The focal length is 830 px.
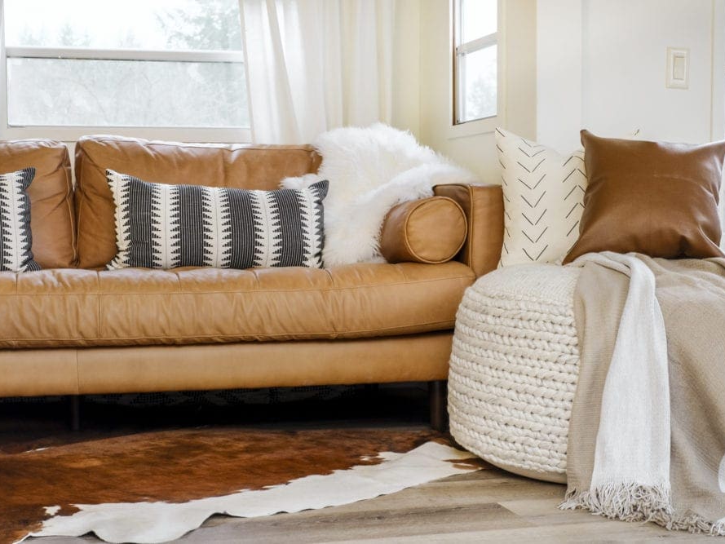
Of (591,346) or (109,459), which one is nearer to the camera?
(591,346)

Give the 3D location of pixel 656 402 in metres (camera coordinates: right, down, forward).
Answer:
(0.64, 0.28, 1.80)

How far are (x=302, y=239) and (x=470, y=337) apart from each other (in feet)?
2.94

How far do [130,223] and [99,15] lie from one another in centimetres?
138

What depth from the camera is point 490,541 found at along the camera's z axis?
5.36 ft

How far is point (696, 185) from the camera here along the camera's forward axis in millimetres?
2435

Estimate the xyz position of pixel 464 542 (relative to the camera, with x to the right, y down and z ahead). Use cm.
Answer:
(20, 53, 163)

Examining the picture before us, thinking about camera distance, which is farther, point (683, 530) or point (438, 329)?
point (438, 329)

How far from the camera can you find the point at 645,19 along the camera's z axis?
3111 millimetres

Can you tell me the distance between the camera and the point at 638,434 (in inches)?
70.1

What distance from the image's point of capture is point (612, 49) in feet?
10.1

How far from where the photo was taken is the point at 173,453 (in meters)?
2.28

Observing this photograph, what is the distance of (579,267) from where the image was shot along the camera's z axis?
88.3 inches

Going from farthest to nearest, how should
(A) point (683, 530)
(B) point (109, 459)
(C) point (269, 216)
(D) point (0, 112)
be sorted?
(D) point (0, 112)
(C) point (269, 216)
(B) point (109, 459)
(A) point (683, 530)

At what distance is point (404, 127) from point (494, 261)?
1.47 metres

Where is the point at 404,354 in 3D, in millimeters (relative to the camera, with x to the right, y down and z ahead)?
(124, 246, 2465)

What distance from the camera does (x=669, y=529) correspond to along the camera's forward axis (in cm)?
170

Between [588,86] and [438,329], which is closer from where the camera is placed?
[438,329]

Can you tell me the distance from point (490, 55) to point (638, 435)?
2013 millimetres

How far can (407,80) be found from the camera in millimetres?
3895

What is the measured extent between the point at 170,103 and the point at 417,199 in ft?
5.23

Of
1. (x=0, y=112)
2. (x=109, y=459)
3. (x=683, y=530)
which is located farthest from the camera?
(x=0, y=112)

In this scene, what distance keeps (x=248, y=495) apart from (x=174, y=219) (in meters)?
1.16
